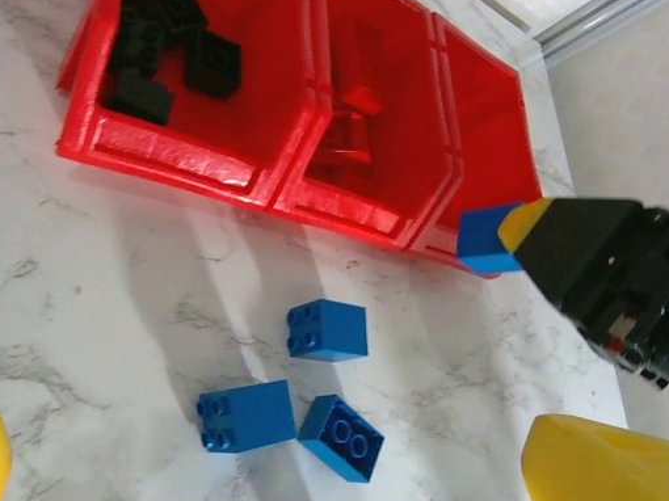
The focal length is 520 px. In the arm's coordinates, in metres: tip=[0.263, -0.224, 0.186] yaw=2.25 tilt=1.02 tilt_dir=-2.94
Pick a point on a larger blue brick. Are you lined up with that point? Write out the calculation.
Larger blue brick: at (252, 417)
Spot straight below the gripper: (34, 446)
Gap right in the image ≈ 0.096 m
Gap up in the image ≈ 0.017 m
Image right, in the arm's axes = (cos(yaw), sin(yaw)) = (cos(2.25), sin(2.25)) = (-0.628, 0.778)
Image up, in the arm's axes = (-sin(yaw), cos(yaw)) = (-0.778, -0.628)
Move = gap right * image right + gap up * image up = 0.096 * (-0.628, 0.778) + 0.017 * (-0.778, -0.628) = (-0.074, 0.064) m
Goal = tip + move = (0.263, -0.224) + (-0.074, 0.064) = (0.189, -0.160) m
Length of the move = sqrt((-0.074)^2 + 0.064^2) = 0.098 m
Lined up (within 0.02 m)? 0.098 >= 0.02, so no
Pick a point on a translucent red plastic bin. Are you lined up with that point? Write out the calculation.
Translucent red plastic bin: at (429, 110)
Spot straight below the gripper: (34, 446)
Gap right in the image ≈ 0.210 m
Gap up in the image ≈ 0.229 m
Image right, in the arm's axes = (cos(yaw), sin(yaw)) = (cos(2.25), sin(2.25)) = (-0.628, 0.778)
Image up, in the arm's axes = (-sin(yaw), cos(yaw)) = (-0.778, -0.628)
Move = gap right * image right + gap up * image up = 0.210 * (-0.628, 0.778) + 0.229 * (-0.778, -0.628) = (-0.310, 0.020) m
Goal = tip + move = (0.263, -0.224) + (-0.310, 0.020) = (-0.047, -0.204) m
Length of the move = sqrt((-0.310)^2 + 0.020^2) = 0.311 m
Lined up (within 0.02 m)? 0.311 >= 0.02, so no
